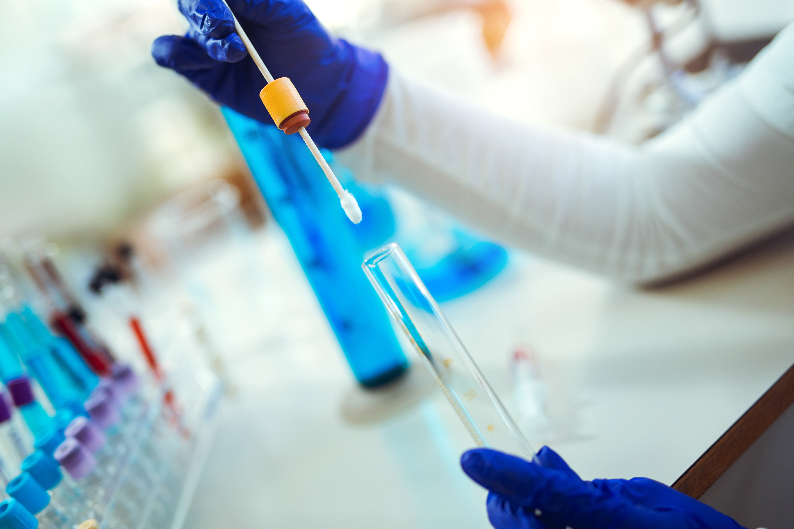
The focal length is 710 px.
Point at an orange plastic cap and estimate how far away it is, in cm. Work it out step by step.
Location: (285, 105)
Opposite edges: (271, 82), (298, 128)
Size in the image = √((298 − 271)² + (128 − 82)²) = 53 px
Real size ≈ 2.1 cm
Depth = focal length × real size ÷ size in the image = 710 × 2.1 ÷ 53 = 28.1 cm
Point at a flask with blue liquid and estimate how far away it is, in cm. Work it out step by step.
Location: (322, 246)
Opposite edges: (227, 108), (391, 379)
Size in the image = √((391 − 227)² + (379 − 108)²) = 317 px
Real size ≈ 20.1 cm
Depth = focal length × real size ÷ size in the image = 710 × 20.1 ÷ 317 = 45.0 cm
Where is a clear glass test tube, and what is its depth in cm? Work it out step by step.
Location: (444, 352)
Opposite edges: (375, 252), (531, 458)
Size in the image = √((531 − 375)² + (458 − 252)²) = 258 px
Real size ≈ 12.2 cm
Depth = focal length × real size ÷ size in the image = 710 × 12.2 ÷ 258 = 33.6 cm
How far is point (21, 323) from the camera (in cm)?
40.7
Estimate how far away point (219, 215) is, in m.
0.62
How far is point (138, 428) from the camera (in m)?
0.41
